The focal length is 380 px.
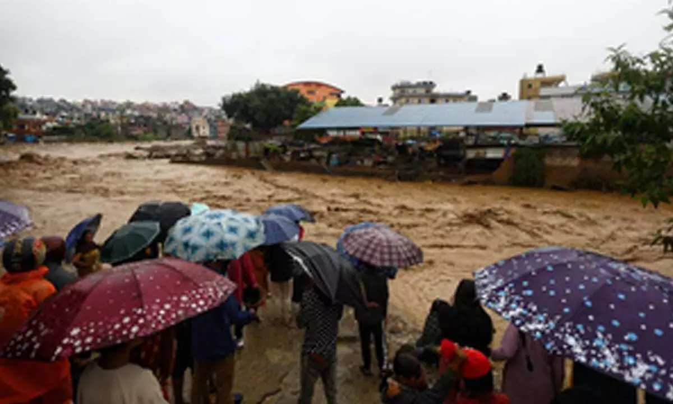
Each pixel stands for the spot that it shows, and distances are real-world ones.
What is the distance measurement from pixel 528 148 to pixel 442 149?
3.70 metres

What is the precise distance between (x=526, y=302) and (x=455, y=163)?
1710cm

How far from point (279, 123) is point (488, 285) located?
4150 centimetres

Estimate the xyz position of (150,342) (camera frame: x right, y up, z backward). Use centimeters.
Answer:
(-118, -90, -245)

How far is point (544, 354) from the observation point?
2.35 meters

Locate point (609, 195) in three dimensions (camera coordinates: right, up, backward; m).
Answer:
(10.50, 0.25, -14.77)

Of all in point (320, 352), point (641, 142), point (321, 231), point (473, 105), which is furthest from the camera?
point (473, 105)

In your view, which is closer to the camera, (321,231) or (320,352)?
(320,352)

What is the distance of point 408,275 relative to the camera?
707 cm

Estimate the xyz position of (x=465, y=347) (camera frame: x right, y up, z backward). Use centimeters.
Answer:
(80, -90, -239)

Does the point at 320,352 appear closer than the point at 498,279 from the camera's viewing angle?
No

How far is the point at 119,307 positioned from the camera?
5.65ft

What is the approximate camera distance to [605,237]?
32.0 feet

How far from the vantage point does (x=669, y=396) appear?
147cm

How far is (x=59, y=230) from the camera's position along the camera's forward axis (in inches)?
406

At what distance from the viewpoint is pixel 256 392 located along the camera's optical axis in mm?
3570

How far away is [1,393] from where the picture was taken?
1822mm

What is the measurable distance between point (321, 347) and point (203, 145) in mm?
46554

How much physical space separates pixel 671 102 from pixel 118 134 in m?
79.7

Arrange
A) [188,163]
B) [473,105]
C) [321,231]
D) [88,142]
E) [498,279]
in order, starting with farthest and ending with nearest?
1. [88,142]
2. [188,163]
3. [473,105]
4. [321,231]
5. [498,279]

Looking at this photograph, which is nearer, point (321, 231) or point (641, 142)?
point (641, 142)

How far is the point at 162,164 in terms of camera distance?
27.6 m

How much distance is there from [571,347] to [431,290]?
4.92 meters
